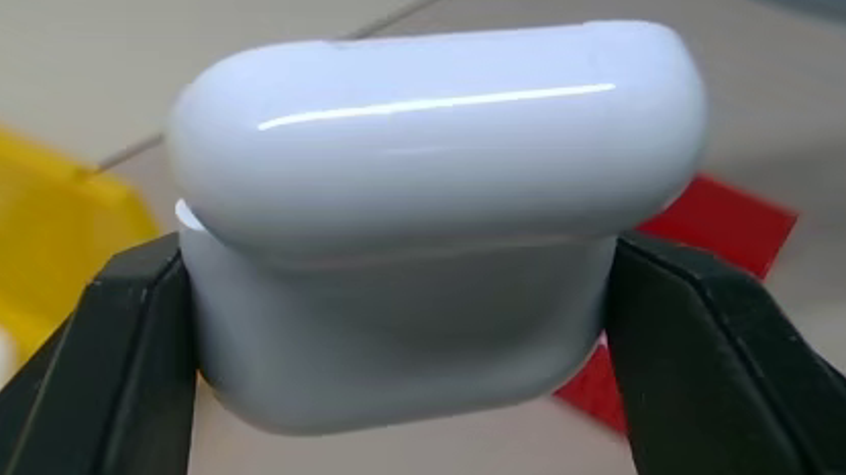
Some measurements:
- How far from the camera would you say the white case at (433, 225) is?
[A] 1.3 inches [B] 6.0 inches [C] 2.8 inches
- [C]
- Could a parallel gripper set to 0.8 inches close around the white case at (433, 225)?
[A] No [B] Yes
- [A]
